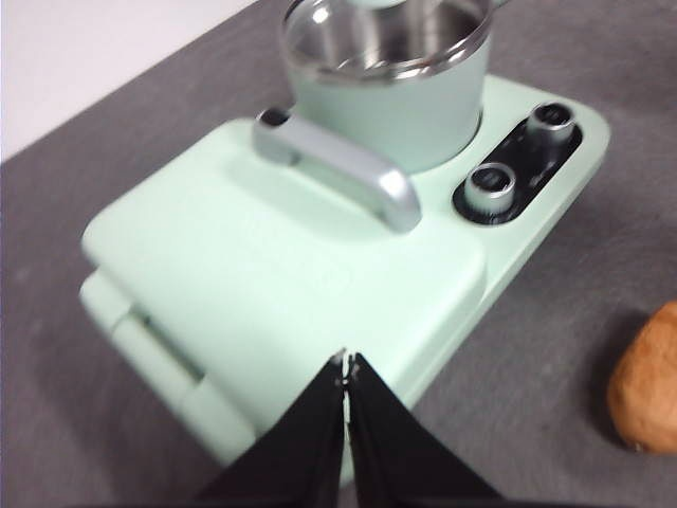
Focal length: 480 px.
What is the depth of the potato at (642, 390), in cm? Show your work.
Real size: about 7.0 cm
Edge pixels: (642, 329), (642, 450)
Size in the image = 450 - 329 = 121 px
Distance = focal length * real size / size in the image = 480 * 7.0 / 121 = 27.8 cm
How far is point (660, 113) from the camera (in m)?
0.458
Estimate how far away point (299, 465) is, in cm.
7.5
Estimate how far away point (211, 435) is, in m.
0.257
